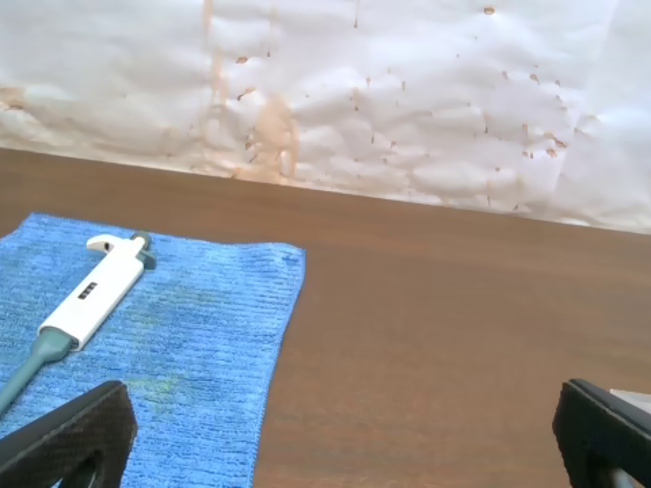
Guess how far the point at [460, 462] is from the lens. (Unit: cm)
27.7 cm
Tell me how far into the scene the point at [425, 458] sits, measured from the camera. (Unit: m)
0.278 m
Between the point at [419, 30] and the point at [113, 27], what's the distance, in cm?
38.6 cm
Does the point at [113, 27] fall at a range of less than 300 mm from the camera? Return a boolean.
false
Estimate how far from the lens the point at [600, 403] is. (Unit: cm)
7.8 cm
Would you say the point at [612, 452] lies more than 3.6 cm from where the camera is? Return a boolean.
true
